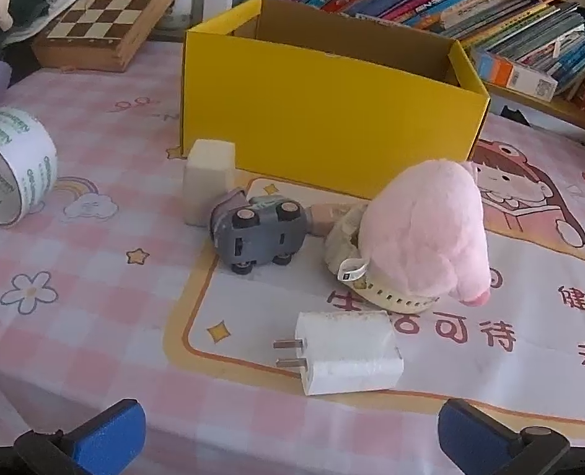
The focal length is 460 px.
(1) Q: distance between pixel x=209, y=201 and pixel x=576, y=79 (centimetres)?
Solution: 70.1 centimetres or so.
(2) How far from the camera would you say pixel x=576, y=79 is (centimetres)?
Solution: Approximately 66.5 centimetres.
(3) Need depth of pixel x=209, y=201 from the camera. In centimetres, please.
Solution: The camera is 31.7 centimetres from pixel x=209, y=201.
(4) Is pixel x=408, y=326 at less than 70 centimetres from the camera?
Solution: Yes
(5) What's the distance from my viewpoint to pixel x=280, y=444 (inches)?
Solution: About 8.3 inches.
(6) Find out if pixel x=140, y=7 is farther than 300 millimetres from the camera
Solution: Yes
